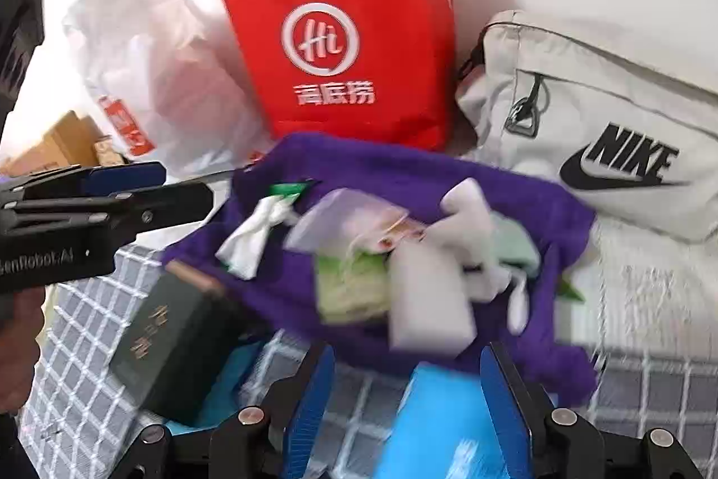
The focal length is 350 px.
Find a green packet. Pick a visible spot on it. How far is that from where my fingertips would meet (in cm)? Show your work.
Where the fingertips would meet: pixel (410, 356), depth ≈ 12.9 cm
Green packet: pixel (351, 290), depth ≈ 26.1 cm
Forward = object depth − fingertip depth = 26.1 − 12.9 = 13.2 cm
Right of the fingertips ≈ -4.4 cm
Down from the fingertips ≈ -1.4 cm
Straight-line distance = √(forward² + right² + down²) = √(13.2² + (-4.4)² + (-1.4)²) = 14.0 cm
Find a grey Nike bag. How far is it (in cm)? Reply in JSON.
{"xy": [598, 111], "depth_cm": 25.9}
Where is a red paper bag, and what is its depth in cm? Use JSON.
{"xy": [342, 17], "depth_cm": 26.4}
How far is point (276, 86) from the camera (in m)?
0.350
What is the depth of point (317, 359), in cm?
10.6
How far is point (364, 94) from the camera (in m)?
0.334
